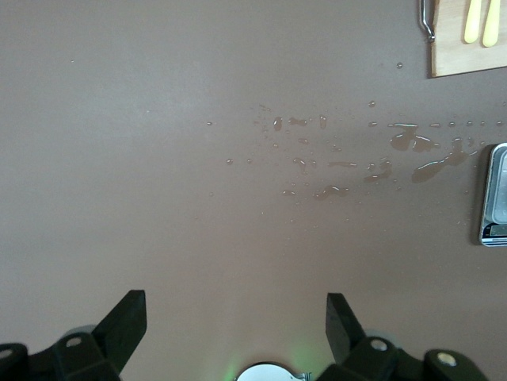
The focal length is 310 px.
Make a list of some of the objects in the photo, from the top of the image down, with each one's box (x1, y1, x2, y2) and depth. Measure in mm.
- wooden cutting board: [432, 0, 507, 77], 524 mm
- yellow utensil: [482, 0, 501, 48], 511 mm
- yellow utensil: [464, 0, 482, 44], 510 mm

